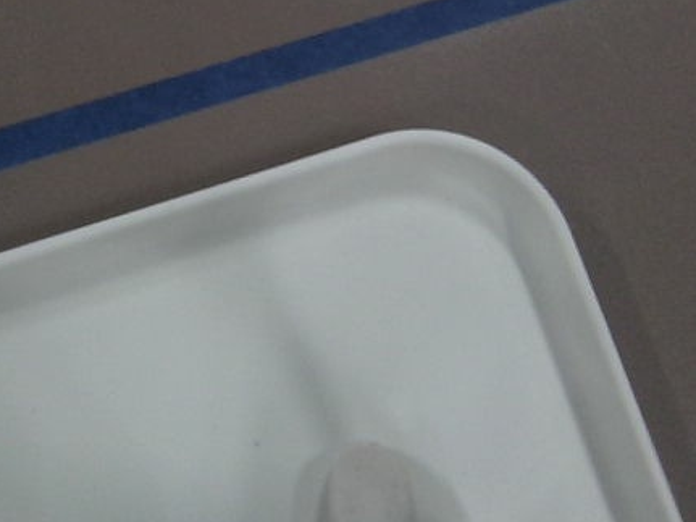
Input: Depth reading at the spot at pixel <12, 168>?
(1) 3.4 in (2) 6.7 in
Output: 2
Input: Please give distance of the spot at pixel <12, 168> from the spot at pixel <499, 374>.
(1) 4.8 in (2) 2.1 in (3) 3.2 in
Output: 1
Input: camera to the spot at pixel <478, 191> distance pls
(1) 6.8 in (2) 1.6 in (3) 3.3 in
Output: 1
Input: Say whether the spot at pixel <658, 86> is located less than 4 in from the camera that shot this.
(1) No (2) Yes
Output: 1
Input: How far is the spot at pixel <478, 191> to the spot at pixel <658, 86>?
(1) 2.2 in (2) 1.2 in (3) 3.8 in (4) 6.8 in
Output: 1
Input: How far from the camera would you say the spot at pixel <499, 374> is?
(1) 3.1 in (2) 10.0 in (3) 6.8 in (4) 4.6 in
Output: 3
